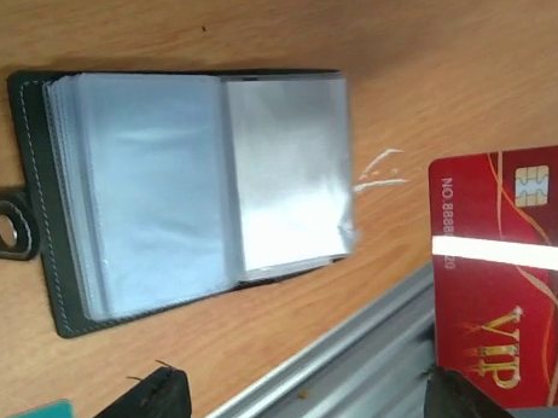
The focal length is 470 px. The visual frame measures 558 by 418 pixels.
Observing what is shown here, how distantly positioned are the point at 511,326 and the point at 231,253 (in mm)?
125

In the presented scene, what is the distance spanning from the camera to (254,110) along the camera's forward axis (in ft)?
0.716

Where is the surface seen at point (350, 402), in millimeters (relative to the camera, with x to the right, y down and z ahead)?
(46, 124, 296)

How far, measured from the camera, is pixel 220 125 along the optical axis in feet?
0.682

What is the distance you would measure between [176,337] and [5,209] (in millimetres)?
95

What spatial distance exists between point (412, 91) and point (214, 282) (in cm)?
17.2

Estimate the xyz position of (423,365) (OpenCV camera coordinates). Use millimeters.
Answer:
(104, 113, 332)

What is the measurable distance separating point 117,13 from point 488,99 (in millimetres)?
260

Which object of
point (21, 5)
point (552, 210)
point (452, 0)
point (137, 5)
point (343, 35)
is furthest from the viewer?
point (452, 0)

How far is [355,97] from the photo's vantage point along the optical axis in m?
0.266

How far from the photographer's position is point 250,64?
227 millimetres

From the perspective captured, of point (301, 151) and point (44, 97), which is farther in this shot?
point (301, 151)

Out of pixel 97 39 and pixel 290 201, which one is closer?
pixel 97 39

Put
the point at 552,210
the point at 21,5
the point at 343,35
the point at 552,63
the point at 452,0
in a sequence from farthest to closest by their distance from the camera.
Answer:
the point at 552,63 > the point at 452,0 > the point at 343,35 > the point at 21,5 > the point at 552,210

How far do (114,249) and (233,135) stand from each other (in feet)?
0.233

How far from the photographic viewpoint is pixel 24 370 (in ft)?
0.619

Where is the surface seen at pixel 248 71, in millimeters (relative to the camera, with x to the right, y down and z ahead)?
(-14, -65, 227)

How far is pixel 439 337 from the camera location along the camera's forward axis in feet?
0.463

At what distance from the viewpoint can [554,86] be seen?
1.274 feet

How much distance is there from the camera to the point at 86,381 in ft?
0.665

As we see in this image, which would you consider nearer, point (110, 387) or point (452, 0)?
point (110, 387)

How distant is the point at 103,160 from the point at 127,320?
71 millimetres

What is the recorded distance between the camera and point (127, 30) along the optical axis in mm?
194
